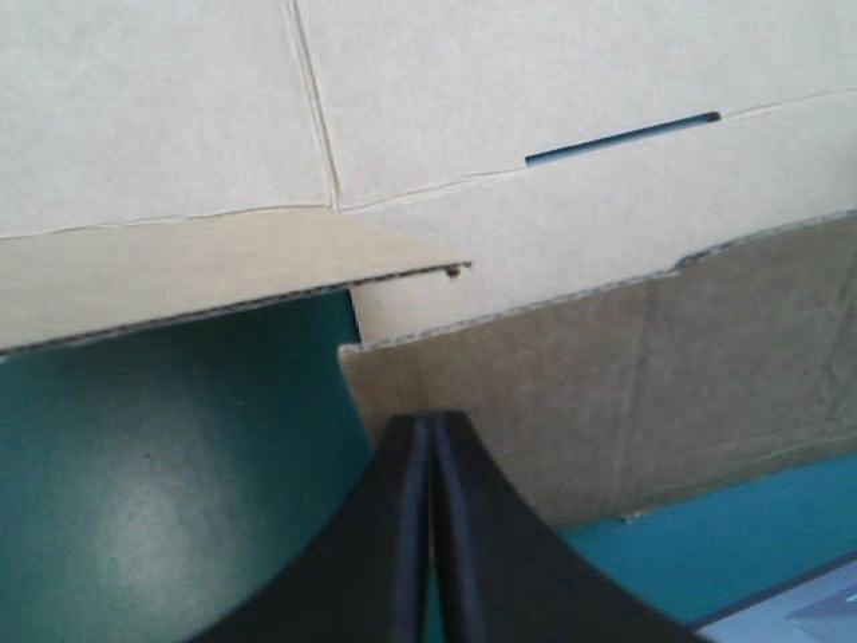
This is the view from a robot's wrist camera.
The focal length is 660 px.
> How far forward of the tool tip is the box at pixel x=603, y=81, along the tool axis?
9.7 centimetres forward.
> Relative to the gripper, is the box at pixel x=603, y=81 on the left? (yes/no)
No
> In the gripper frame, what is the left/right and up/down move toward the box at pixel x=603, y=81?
5.1 centimetres right, 6.0 centimetres up.
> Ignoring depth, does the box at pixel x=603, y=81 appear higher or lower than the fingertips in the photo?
Higher.
